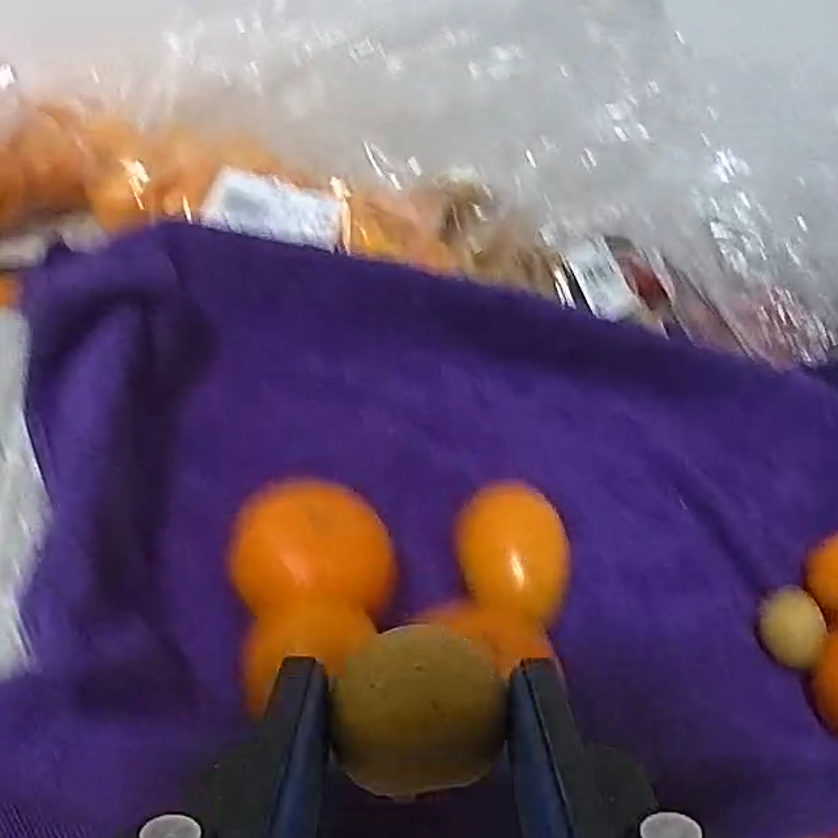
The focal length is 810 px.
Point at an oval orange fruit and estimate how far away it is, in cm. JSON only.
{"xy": [301, 535], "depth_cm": 18.8}
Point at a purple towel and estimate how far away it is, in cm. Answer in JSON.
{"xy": [200, 369], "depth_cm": 26.3}
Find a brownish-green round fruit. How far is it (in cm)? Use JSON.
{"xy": [417, 723], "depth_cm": 11.0}
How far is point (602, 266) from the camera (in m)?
0.370
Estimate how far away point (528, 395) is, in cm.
32.4
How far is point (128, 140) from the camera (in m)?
0.315
